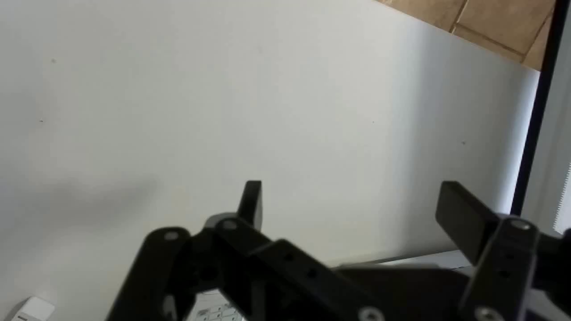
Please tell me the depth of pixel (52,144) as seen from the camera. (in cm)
~44.1 cm
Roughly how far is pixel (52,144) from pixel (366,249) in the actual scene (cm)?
~48.9 cm
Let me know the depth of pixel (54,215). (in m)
~0.476 m
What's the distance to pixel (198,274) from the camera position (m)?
~0.113 m
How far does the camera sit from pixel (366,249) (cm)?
~54.4 cm
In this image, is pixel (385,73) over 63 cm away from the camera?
No
